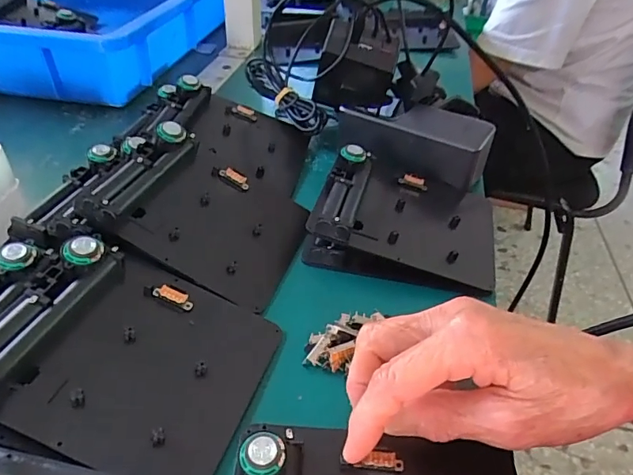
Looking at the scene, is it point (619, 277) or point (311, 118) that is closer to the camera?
point (311, 118)

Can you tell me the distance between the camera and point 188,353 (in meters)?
0.258

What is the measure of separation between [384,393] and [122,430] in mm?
124

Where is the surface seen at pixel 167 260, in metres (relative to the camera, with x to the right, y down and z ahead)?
(-0.092, 0.014, 0.290)

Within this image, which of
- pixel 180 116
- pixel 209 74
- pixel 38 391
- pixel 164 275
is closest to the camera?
pixel 38 391

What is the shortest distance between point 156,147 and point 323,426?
21.6cm

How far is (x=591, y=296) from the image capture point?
141.0cm

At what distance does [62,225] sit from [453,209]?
0.977 ft

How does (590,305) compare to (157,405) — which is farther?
(590,305)

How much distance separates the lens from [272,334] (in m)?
0.281

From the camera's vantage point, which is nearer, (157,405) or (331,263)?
(157,405)

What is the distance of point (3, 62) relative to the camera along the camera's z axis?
50.4cm

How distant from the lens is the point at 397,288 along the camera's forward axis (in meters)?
0.323

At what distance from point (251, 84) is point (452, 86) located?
13.81 inches

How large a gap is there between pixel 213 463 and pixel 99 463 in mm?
49

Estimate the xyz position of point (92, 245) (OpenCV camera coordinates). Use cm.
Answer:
(-12.6, 0.4, 26.3)

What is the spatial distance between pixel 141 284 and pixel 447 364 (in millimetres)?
185

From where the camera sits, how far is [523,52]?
87.5 cm

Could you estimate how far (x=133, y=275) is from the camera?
286 millimetres

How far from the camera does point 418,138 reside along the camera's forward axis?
0.391 m

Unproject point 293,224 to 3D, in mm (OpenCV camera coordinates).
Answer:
(-18, -10, 361)

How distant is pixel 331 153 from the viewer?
1.488 ft

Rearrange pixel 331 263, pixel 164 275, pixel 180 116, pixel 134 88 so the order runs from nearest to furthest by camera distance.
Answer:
pixel 164 275
pixel 331 263
pixel 180 116
pixel 134 88
